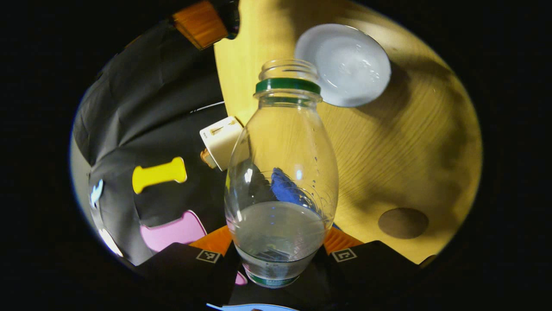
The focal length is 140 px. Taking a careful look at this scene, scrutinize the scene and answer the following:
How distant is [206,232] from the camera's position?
0.305 metres

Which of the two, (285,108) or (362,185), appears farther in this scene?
(362,185)

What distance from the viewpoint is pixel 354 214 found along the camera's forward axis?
0.215 meters

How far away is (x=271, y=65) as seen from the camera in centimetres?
7.4

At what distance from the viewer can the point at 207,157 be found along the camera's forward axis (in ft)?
1.442

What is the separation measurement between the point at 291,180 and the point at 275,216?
0.080 ft

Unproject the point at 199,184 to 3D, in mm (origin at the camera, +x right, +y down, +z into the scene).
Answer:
(-277, 109, 437)

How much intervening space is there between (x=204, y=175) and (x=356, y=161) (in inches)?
19.45

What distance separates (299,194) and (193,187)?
0.474 m

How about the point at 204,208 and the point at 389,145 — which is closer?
the point at 389,145

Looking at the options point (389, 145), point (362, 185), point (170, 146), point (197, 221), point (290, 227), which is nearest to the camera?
point (290, 227)

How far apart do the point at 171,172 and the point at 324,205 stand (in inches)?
22.65

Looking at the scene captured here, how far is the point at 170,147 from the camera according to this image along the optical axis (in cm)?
46.2

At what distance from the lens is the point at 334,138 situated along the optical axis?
0.191 m

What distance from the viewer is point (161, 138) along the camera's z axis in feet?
1.484

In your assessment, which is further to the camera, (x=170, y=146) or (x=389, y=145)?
(x=170, y=146)

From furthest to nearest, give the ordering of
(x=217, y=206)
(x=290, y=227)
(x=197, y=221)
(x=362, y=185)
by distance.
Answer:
(x=217, y=206), (x=197, y=221), (x=362, y=185), (x=290, y=227)

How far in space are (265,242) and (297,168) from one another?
0.057 m

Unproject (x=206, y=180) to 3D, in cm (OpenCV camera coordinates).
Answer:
(-25.5, 9.4, 45.7)

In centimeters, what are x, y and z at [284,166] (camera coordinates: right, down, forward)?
(0.5, 0.5, 7.3)

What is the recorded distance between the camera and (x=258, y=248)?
7.1cm

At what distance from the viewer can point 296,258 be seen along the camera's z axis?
0.223ft
